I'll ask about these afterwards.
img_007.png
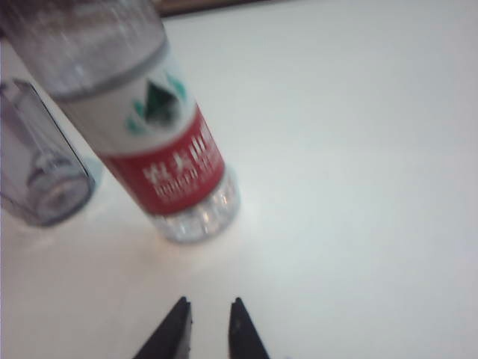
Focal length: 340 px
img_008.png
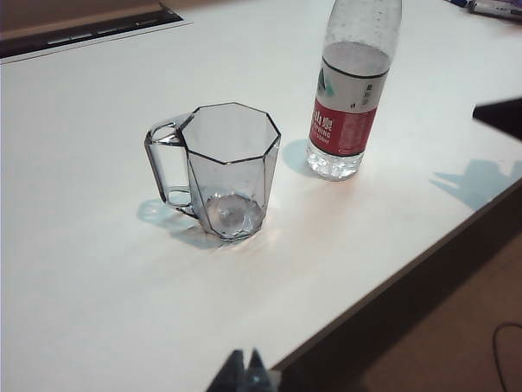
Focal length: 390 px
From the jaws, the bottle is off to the right as seen in the photo.
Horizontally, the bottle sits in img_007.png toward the left.
